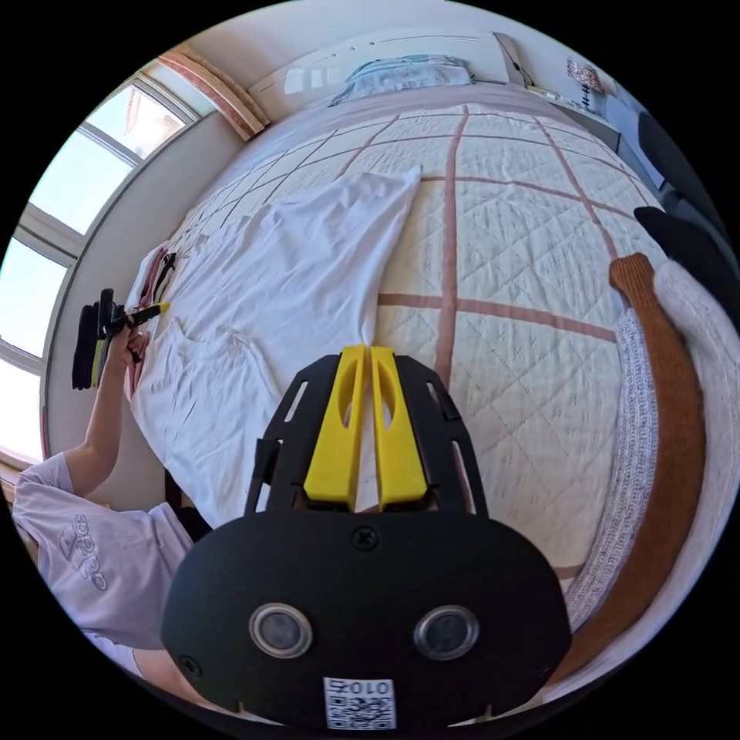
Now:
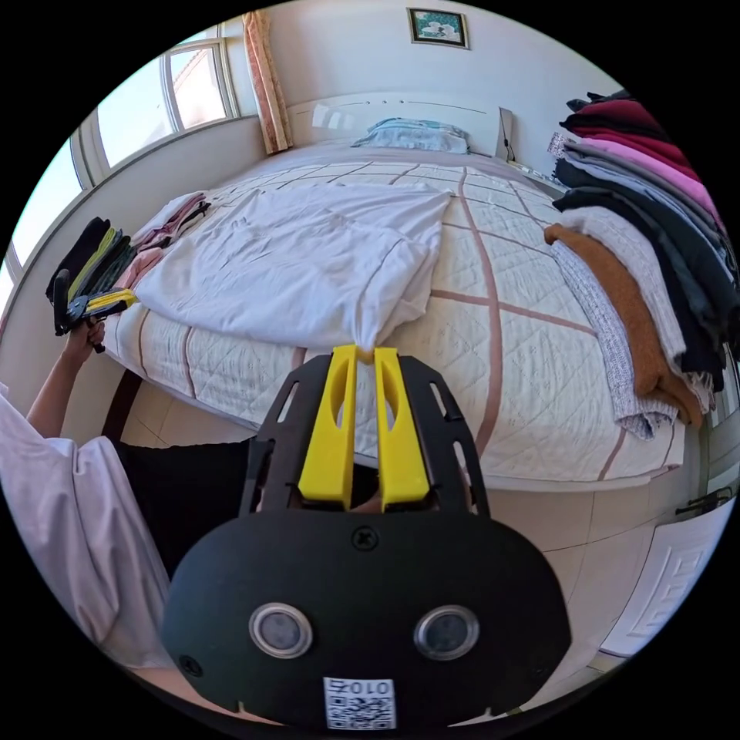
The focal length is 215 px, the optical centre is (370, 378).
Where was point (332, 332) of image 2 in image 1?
hidden
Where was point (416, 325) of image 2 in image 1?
hidden
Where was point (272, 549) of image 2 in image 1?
on the gripper
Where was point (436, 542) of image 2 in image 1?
on the gripper
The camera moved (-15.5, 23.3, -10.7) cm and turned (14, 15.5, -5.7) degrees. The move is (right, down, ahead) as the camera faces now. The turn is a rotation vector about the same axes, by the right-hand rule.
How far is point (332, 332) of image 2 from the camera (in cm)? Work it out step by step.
In image 1: hidden, so can't triangulate
Estimated depth ≈ 17.8 cm
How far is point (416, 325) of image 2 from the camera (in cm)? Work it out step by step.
In image 1: hidden, so can't triangulate
Estimated depth ≈ 19.8 cm
